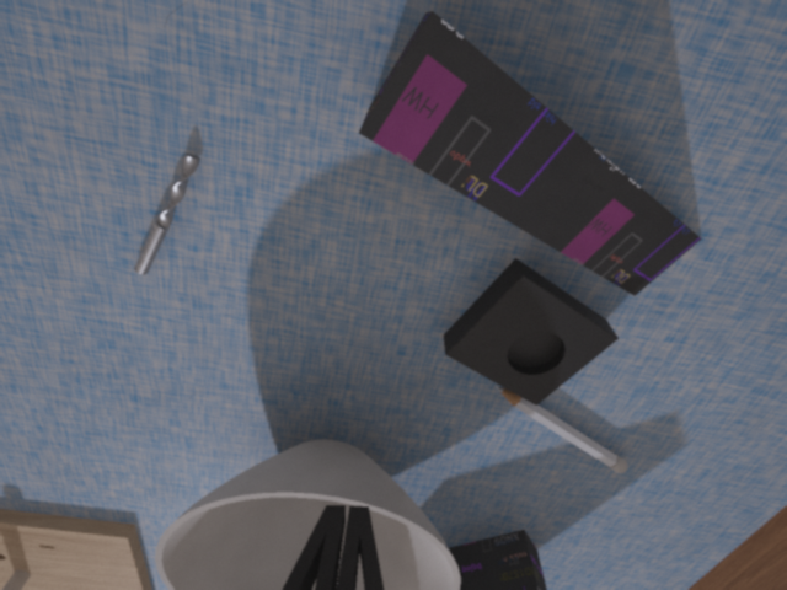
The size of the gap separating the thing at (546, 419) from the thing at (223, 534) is 8.1 cm.
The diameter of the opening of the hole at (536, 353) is 3.0 cm.
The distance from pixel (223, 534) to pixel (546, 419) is 22.3 cm.
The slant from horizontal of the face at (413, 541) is 53 deg.
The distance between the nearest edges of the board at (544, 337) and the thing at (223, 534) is 7.9 cm.
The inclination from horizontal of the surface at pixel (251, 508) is 51 deg.
